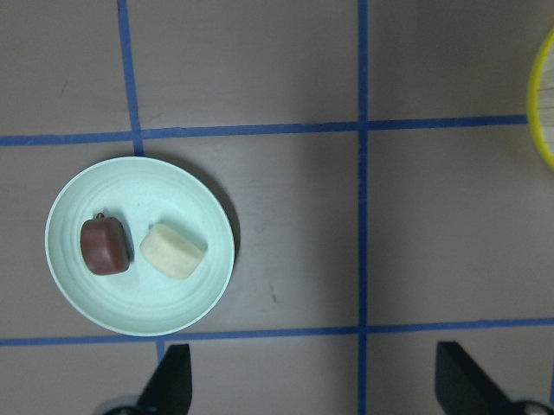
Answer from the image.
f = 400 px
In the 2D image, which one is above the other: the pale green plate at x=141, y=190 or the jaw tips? In the 2D image, the pale green plate at x=141, y=190 is above the jaw tips.
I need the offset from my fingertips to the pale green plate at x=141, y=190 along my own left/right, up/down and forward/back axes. 163 mm left, 48 mm up and 284 mm forward to reach the pale green plate.
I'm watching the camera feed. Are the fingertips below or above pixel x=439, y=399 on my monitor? The fingertips appear above pixel x=439, y=399 in the image.
